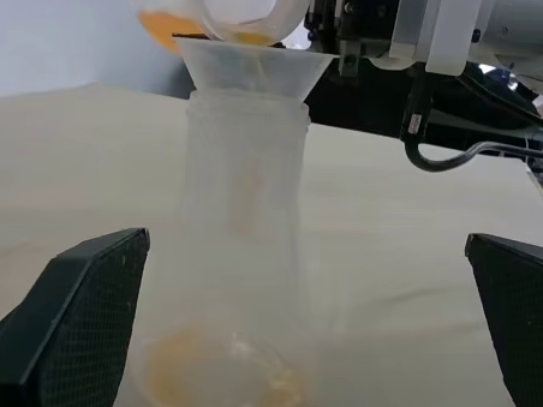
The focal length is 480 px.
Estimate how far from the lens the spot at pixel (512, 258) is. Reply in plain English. Roughly 0.085 metres.
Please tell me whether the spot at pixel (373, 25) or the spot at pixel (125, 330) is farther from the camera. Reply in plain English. The spot at pixel (373, 25) is the more distant one.
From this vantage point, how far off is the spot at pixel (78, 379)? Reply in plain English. Around 0.066 metres.
